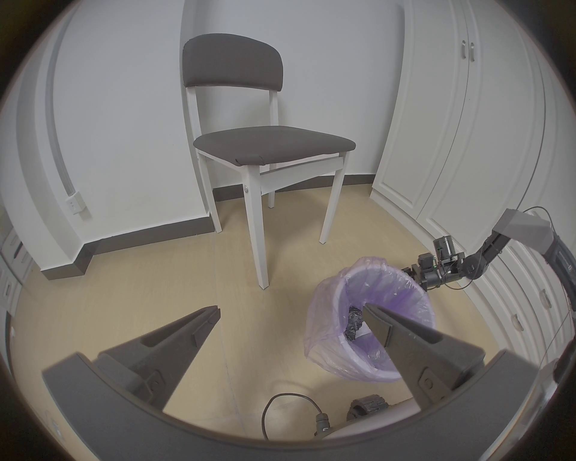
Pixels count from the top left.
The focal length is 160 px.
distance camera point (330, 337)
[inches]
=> 9
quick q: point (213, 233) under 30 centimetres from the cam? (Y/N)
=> N.
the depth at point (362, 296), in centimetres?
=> 35
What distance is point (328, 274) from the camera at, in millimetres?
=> 579
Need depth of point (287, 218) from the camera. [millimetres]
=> 822
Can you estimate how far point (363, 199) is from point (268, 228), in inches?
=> 29
